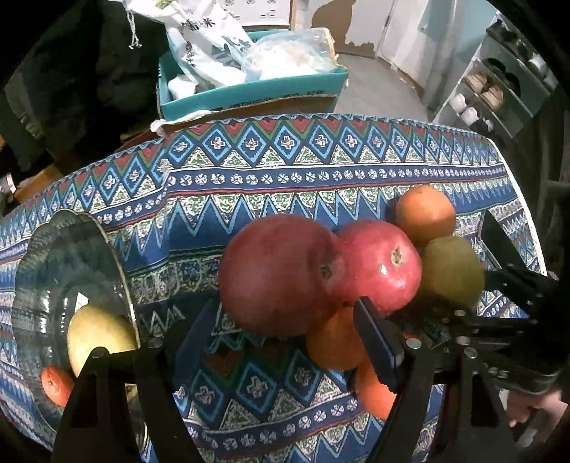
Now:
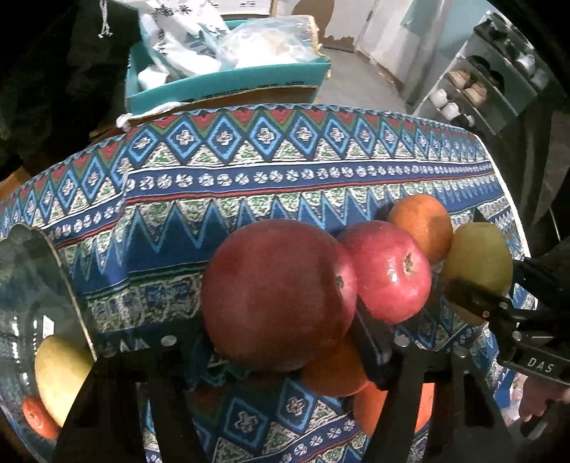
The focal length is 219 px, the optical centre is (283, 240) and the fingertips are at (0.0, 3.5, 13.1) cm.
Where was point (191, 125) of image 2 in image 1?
[223, 132]
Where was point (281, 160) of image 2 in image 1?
[301, 163]
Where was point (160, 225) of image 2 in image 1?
[197, 214]
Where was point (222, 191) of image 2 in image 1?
[250, 189]
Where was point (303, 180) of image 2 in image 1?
[320, 181]
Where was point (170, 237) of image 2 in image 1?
[205, 224]
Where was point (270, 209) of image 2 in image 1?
[290, 204]
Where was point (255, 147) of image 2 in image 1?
[278, 152]
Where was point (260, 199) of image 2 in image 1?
[282, 196]
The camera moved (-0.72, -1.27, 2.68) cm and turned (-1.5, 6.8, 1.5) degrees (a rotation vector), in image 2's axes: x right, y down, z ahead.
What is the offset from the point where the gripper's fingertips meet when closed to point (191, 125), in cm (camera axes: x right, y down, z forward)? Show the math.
Match in image 1: (223, 132)
Lens distortion: too large to triangulate
Estimated depth ~ 15.3 cm
Right of the camera ~ -7.7 cm
Down from the camera ~ -9.6 cm
Offset = (right, down, depth) - fingertips = (-7.7, -9.6, 15.3) - (0.0, 3.5, 13.1) = (-7.7, -13.1, 2.2) cm
Between the fingers? no
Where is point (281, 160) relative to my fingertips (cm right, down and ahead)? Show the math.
Match in image 1: (301, 163)
Lens distortion: small
Without the rotation = (301, 163) rotated by (1.5, -6.8, -1.5) degrees = (273, 157)
Shift in x = 273 - 281 = -8 px, too small to triangulate
Estimated depth ~ 17.5 cm
Right of the camera ~ -0.2 cm
Down from the camera ~ -6.7 cm
Offset = (right, down, depth) - fingertips = (-0.2, -6.7, 17.5) - (0.0, 3.5, 13.1) = (-0.2, -10.2, 4.4) cm
Between the fingers? no
